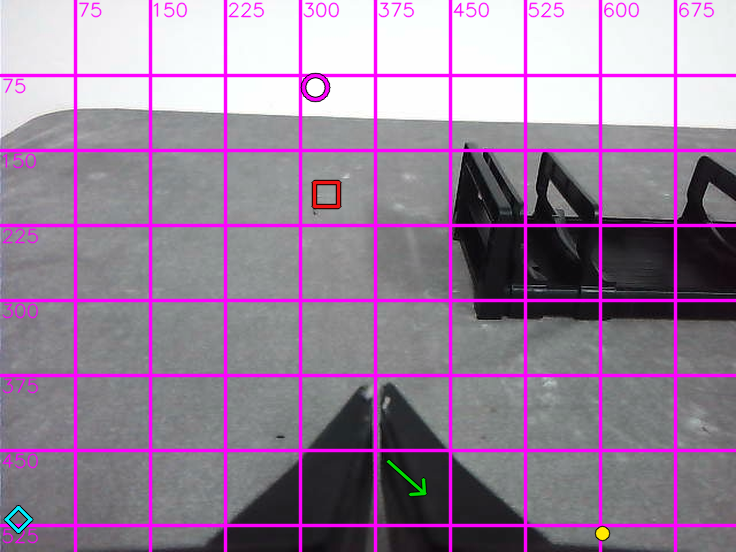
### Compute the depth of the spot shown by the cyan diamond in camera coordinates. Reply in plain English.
Roughly 21.3cm.

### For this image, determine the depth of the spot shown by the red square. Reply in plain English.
It's roughly 49.3cm from the lens.

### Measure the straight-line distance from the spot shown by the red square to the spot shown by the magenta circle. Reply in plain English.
That's roughly 26.0cm.

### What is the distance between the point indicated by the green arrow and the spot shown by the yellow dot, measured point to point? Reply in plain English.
The distance is about 18.5cm.

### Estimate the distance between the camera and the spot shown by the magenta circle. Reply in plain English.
The depth is 68.7cm.

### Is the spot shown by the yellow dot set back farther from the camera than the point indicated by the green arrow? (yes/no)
Yes

